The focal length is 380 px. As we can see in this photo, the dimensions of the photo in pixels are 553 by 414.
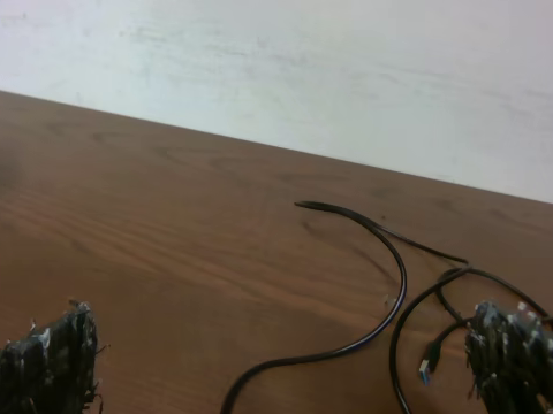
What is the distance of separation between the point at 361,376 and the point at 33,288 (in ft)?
0.90

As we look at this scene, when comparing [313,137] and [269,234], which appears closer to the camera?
[269,234]

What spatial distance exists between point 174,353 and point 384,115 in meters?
0.44

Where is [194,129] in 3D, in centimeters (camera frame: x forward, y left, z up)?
(64.6, 14.3, 13.4)

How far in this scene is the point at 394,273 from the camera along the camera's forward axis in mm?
381

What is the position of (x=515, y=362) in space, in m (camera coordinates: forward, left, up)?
(0.073, -0.047, -0.031)

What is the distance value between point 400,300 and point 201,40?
1.552ft

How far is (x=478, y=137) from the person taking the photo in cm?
53.5

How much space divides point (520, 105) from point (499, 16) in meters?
0.12

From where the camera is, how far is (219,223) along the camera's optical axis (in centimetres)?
41.9

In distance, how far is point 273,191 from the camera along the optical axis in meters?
0.49

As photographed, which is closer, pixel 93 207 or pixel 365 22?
pixel 93 207

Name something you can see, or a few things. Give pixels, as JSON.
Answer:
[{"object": "black cable", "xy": [403, 285]}]

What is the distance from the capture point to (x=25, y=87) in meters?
0.70

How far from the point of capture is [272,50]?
21.77 inches

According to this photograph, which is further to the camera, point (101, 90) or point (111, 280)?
point (101, 90)

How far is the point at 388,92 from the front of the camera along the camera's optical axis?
1.767ft

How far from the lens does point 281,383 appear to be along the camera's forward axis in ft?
0.86
